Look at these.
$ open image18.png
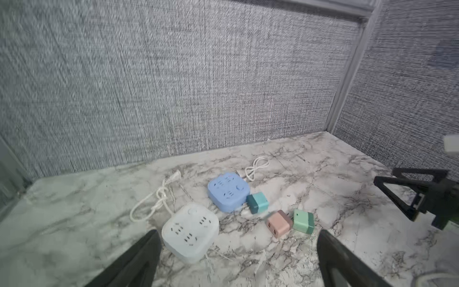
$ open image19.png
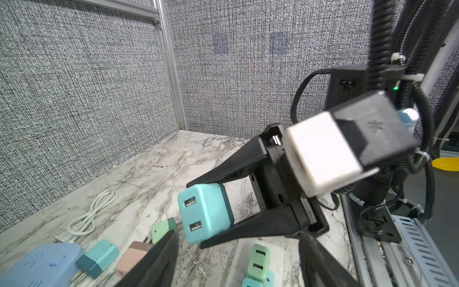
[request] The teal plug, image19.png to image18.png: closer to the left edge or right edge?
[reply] right edge
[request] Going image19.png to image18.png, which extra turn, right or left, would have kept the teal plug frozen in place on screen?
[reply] right
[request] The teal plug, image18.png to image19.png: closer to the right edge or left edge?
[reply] left edge
